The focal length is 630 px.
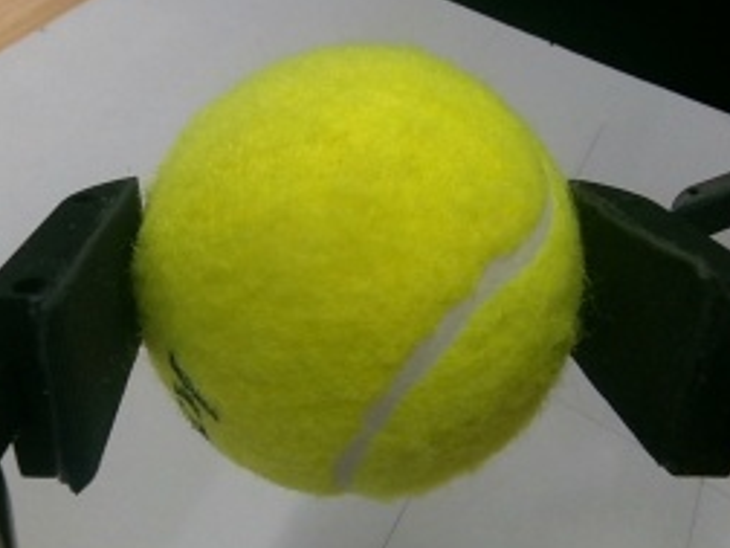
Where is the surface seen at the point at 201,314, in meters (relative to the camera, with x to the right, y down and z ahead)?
(-0.023, 0.006, 0.086)

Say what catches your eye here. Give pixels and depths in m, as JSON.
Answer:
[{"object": "ball", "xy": [354, 271], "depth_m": 0.080}]

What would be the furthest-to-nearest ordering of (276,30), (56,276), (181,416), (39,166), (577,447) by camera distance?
(276,30) > (39,166) > (577,447) > (181,416) > (56,276)

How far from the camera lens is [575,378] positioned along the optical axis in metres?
0.27

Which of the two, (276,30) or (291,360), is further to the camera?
(276,30)

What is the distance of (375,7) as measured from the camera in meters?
0.42

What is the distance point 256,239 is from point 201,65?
0.31 m

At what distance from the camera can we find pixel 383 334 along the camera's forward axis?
0.08 m

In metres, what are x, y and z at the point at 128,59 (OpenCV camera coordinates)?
(-0.135, -0.122, 0.348)

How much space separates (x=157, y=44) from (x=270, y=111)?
315 mm

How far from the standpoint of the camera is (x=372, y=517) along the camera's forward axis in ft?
0.72

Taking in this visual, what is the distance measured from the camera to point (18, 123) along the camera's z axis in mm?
302

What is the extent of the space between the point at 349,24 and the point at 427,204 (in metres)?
0.35

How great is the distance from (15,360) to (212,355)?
25 millimetres

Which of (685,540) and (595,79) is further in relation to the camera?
(595,79)

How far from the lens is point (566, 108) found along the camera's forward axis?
38.4 centimetres

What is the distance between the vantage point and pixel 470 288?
8.2cm

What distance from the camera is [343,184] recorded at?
0.08 metres
